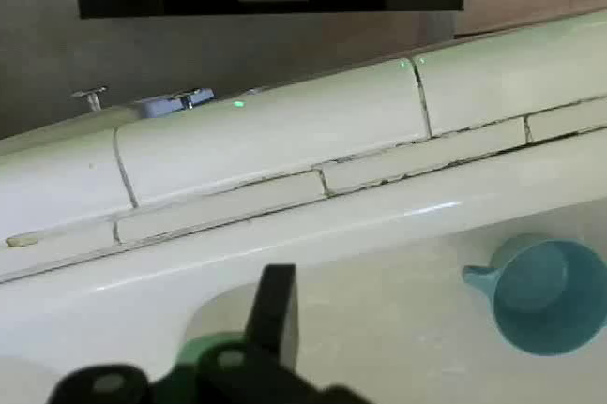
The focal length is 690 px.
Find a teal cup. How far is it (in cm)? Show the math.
Position in the image: (545, 283)
Edges: (513, 238), (580, 346)
Span in the image = sqrt((580 - 513)**2 + (346 - 238)**2) = 127 px
Actual span ~ 9.8 cm
Depth = focal length * actual span / span in the image = 690 * 9.8 / 127 = 53.2 cm
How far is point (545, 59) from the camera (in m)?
0.35
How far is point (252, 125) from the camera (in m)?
0.34
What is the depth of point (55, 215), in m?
0.34
